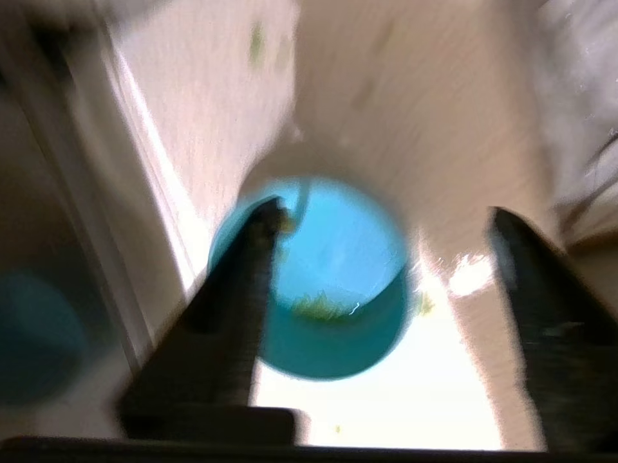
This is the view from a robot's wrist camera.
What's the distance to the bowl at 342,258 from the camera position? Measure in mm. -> 261
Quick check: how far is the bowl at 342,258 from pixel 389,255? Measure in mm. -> 30
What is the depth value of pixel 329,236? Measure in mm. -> 260
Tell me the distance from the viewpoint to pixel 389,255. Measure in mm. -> 252
